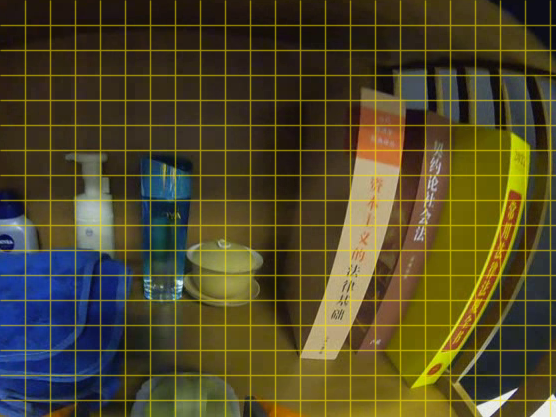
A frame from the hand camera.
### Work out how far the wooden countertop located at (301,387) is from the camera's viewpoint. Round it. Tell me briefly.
Looks like 26 centimeters.

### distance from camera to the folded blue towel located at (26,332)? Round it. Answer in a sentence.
It's about 17 centimeters away.

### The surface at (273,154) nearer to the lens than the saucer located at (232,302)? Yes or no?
No

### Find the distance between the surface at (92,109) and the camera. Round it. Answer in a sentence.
I'd estimate 34 centimeters.

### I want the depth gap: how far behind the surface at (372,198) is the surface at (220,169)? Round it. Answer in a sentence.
The surface at (220,169) sits 14 centimeters further back.

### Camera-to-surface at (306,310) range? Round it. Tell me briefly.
Roughly 32 centimeters.

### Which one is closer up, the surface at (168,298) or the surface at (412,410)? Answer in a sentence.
It looks like the surface at (412,410) is nearer.

